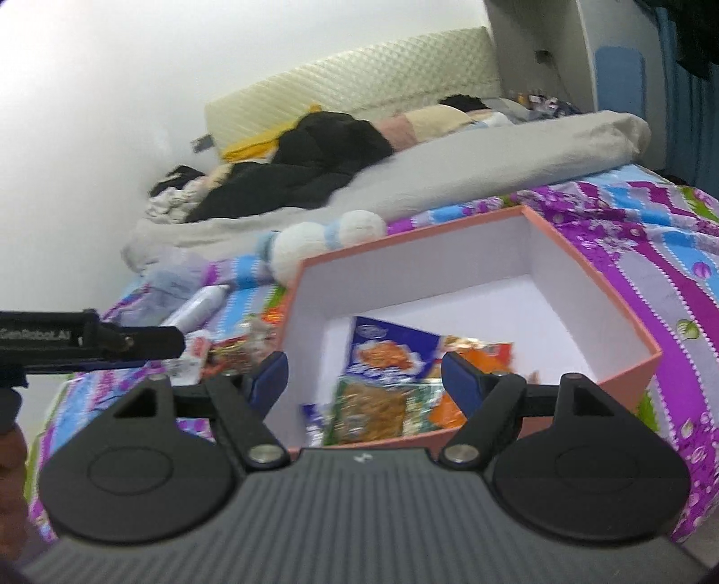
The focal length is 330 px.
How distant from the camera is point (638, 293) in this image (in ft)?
1.163

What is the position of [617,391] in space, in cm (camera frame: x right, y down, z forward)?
(18.7, 8.4, 18.4)

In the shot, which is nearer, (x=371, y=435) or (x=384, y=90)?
(x=371, y=435)

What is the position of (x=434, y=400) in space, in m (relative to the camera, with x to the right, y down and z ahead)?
(0.074, 0.131, 0.334)

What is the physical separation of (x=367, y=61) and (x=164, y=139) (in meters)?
1.479

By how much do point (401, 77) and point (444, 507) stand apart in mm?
2060

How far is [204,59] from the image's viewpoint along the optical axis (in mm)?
1631

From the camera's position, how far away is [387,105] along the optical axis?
1.781 metres

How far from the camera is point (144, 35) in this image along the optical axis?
144.9cm

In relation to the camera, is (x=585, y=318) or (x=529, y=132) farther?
(x=529, y=132)

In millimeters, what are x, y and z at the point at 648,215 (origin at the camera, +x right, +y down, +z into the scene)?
(523, -116, 440)

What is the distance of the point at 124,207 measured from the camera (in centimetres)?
150.9

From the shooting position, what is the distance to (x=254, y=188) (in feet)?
2.884

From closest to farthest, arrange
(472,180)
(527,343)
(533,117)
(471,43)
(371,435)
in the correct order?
(371,435) → (527,343) → (472,180) → (533,117) → (471,43)

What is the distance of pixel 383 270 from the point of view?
48.5cm

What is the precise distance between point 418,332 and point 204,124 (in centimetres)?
215.0

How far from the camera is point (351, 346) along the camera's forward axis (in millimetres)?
433

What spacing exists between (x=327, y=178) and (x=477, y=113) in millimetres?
736

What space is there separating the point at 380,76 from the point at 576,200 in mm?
1581

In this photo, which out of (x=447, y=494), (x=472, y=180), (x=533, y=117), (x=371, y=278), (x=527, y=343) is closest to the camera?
(x=447, y=494)

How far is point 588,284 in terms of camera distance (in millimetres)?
294

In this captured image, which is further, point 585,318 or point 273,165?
point 273,165

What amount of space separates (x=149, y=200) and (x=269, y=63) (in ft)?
3.720
